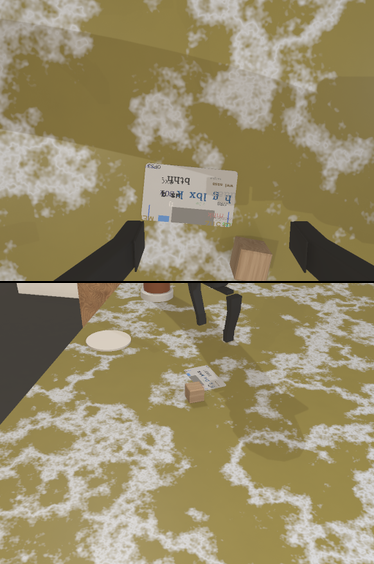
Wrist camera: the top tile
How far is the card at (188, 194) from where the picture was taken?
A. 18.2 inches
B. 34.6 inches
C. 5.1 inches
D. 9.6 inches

D.

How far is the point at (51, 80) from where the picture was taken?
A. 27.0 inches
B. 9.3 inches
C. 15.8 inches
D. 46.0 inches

B.

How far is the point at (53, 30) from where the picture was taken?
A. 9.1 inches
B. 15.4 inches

A.

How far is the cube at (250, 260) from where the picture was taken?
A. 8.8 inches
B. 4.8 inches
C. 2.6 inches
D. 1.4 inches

A.

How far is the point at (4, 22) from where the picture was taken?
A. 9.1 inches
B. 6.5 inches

A.

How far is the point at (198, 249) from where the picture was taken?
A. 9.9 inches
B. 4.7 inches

A.

